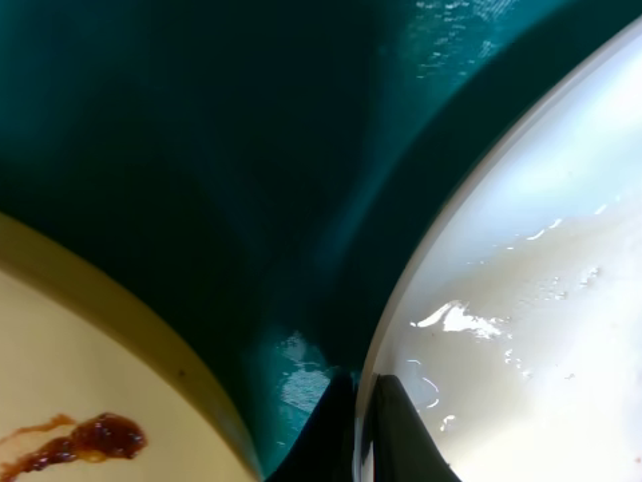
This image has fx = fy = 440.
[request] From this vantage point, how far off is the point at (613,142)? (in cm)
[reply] 7.8 cm
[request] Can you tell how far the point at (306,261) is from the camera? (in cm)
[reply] 8.9 cm
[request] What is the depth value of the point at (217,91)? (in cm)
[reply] 7.6 cm
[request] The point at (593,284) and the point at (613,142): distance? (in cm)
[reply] 3.1 cm
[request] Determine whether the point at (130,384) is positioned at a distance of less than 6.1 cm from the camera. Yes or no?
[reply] no
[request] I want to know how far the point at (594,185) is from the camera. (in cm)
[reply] 8.1 cm
